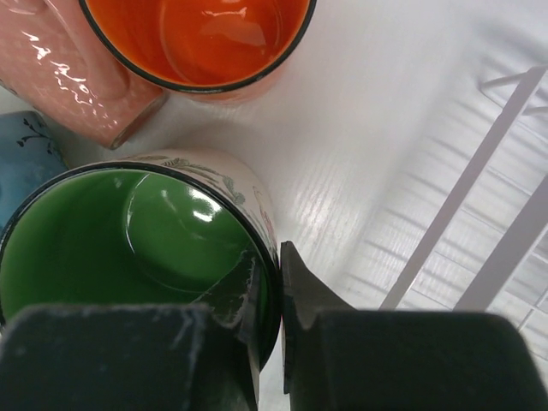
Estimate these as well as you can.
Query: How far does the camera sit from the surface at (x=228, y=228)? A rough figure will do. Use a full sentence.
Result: The surface at (x=228, y=228) is at a depth of 7 in.
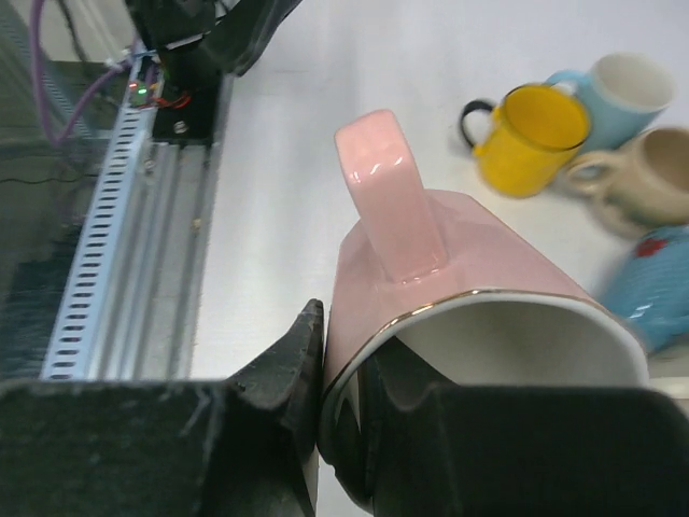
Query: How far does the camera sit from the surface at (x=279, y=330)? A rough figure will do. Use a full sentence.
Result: The surface at (x=279, y=330) is at a depth of 15 in.
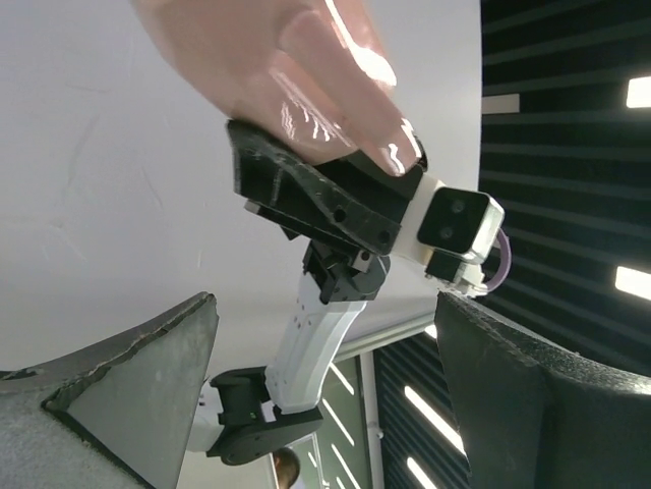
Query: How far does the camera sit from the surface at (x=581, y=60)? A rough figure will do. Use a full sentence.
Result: The surface at (x=581, y=60) is at a depth of 61 in.
